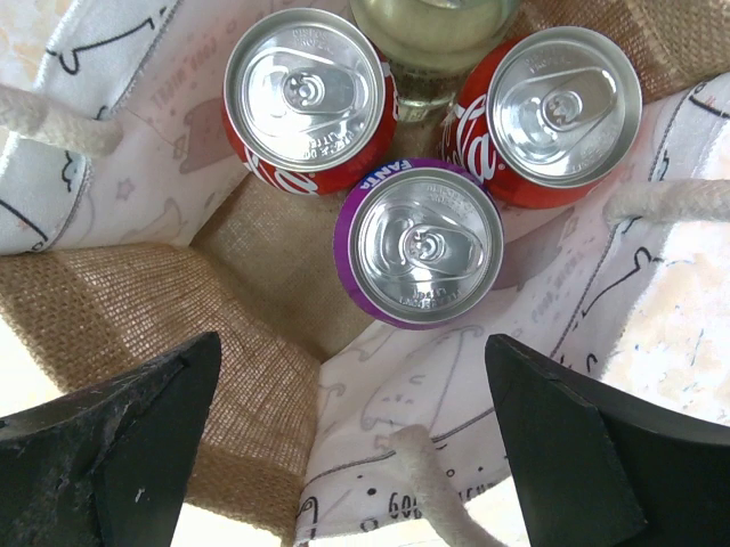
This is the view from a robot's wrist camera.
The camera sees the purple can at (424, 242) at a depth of 153mm.
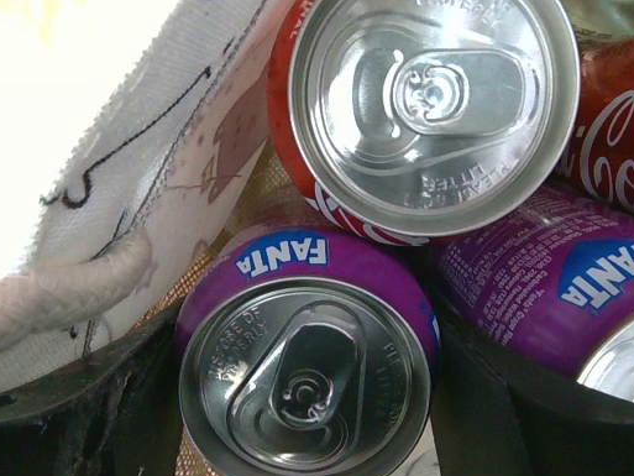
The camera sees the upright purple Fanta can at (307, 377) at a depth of 99mm.
